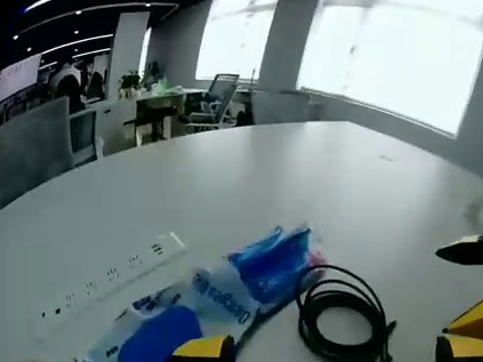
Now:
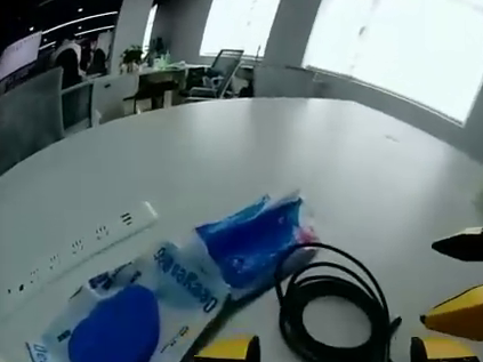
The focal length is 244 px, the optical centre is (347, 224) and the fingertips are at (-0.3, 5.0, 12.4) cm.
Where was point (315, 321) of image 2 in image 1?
[327, 326]
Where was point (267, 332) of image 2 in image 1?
[290, 336]
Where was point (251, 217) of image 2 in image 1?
[270, 246]
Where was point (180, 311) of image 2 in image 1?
[219, 324]
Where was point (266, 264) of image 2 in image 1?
[286, 283]
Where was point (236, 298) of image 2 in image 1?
[265, 311]
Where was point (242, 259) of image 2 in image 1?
[266, 281]
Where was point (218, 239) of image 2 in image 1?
[246, 265]
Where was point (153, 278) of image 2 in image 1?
[192, 299]
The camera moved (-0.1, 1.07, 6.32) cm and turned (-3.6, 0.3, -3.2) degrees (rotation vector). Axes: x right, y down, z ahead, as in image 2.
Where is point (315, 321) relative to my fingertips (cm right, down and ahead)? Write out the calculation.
Match in image 1: (327, 326)
Lens distortion: too large to triangulate
Depth by eye: about 21.5 cm
Right of the camera: about -3.0 cm
Down from the camera: about 9.1 cm
From the fingertips = (right, down, depth) - fingertips = (-3.0, 9.1, 21.5) - (-0.3, 5.0, 12.4) = (-2.7, 4.1, 9.1) cm
Is that point where the fingertips would close? no
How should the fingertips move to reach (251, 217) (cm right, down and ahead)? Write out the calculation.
Match in image 1: (270, 246)
Lens distortion: too large to triangulate
Depth by eye: about 23.5 cm
Right of the camera: about -9.7 cm
Down from the camera: about -0.7 cm
From the fingertips = (right, down, depth) - fingertips = (-9.7, -0.7, 23.5) - (-0.3, 5.0, 12.4) = (-9.4, -5.7, 11.1) cm
Is that point where the fingertips would close? no
